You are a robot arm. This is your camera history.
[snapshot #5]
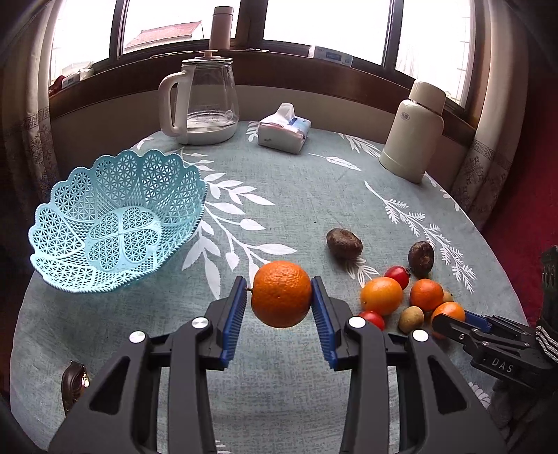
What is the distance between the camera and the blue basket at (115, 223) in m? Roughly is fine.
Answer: about 0.21 metres
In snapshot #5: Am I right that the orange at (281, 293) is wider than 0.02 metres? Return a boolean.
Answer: true
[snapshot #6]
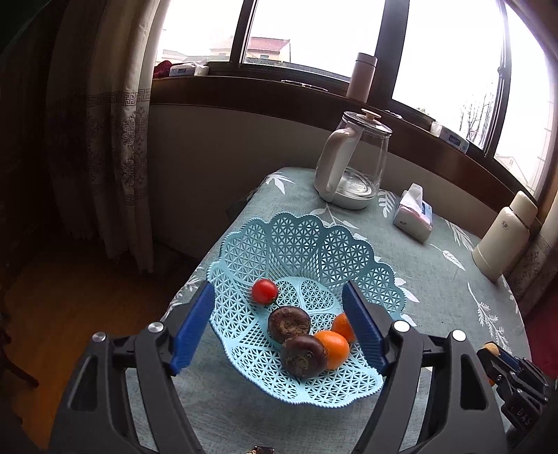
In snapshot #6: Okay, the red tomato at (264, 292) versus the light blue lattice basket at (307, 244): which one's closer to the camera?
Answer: the red tomato
